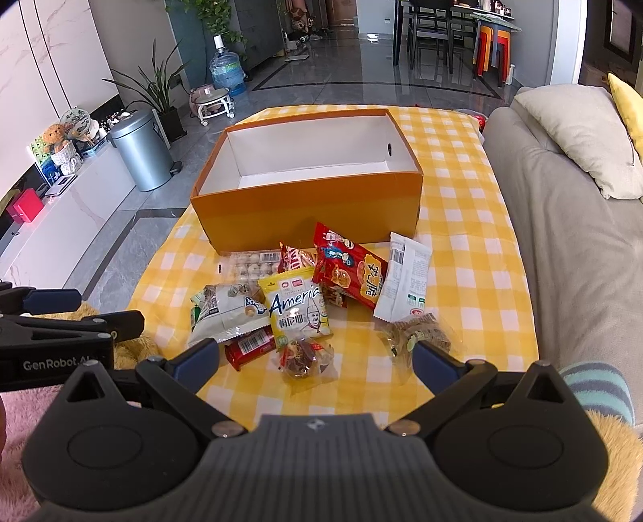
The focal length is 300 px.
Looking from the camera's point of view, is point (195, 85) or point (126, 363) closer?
point (126, 363)

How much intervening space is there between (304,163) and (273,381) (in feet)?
1.324

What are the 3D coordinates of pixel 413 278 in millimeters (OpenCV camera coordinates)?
(120, 9, 364)

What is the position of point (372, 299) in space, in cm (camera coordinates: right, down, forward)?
(6.3, 3.2, 34.1)

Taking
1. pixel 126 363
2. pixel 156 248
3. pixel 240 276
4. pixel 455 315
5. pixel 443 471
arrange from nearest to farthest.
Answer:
pixel 443 471 < pixel 126 363 < pixel 455 315 < pixel 240 276 < pixel 156 248

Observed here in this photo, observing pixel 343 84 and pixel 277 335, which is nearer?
pixel 277 335

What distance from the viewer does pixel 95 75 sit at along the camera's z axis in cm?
112.9

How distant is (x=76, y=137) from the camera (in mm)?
1093

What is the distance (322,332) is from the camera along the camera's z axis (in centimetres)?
33.3

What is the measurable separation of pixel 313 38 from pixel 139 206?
4260 millimetres

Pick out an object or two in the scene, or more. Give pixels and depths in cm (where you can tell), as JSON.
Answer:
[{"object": "red chip bag", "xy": [349, 272], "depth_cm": 33.5}, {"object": "clear candy bag", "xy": [305, 357]}, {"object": "empty orange box", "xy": [309, 217], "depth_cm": 38.5}, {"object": "grey-white bag", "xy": [225, 309], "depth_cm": 31.0}, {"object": "yellow packet", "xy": [297, 309], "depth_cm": 32.5}, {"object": "white packet", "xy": [406, 281], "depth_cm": 36.0}]

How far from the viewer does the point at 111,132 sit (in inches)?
43.89

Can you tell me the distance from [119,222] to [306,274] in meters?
1.366

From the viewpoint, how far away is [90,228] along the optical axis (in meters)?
1.187

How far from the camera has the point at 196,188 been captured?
1.226 feet

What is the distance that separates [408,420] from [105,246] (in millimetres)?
1501

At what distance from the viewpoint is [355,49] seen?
2.973m

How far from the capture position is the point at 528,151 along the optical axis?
0.614 metres
